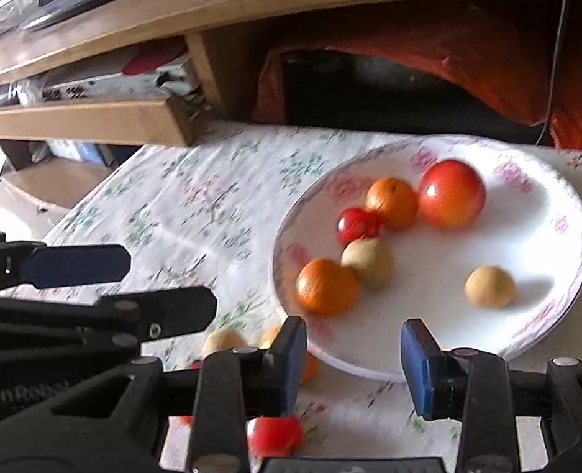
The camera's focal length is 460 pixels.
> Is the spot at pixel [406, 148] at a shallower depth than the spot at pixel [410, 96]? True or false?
true
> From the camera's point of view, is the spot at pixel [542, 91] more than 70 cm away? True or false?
false
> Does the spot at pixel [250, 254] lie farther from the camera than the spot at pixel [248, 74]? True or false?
false
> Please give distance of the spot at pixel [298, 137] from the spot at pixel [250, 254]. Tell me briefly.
Approximately 14.0 cm.
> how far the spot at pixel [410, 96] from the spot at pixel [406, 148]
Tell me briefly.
15.5 cm
